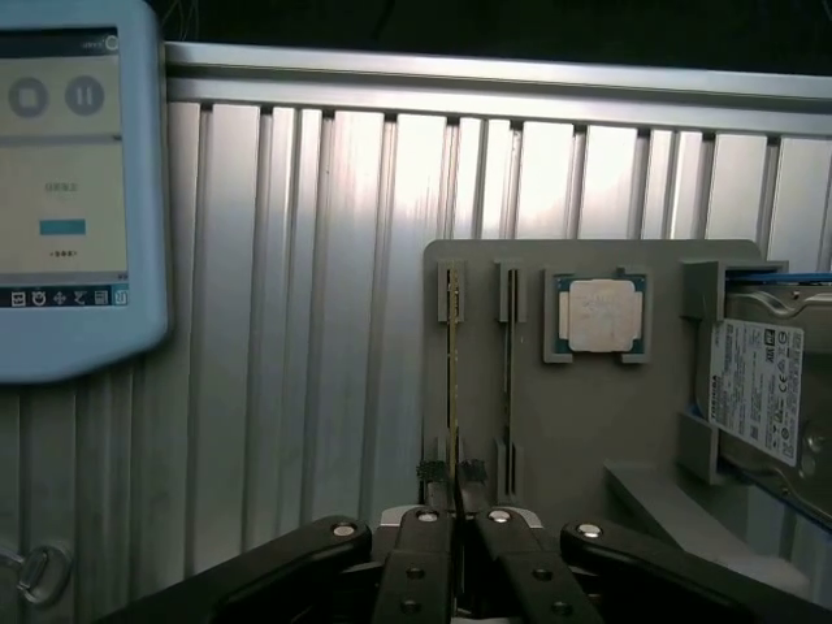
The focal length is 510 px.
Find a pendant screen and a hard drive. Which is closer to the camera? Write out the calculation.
Pendant screen: pixel (65, 195), depth ≈ 30.6 cm
Hard drive: pixel (761, 391), depth ≈ 24.9 cm
Comparison: 24.9 < 30.6
Closer: hard drive
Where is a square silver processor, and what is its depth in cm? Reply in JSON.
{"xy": [602, 317], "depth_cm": 30.8}
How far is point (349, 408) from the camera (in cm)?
33.7
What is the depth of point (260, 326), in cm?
33.7
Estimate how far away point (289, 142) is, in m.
0.330
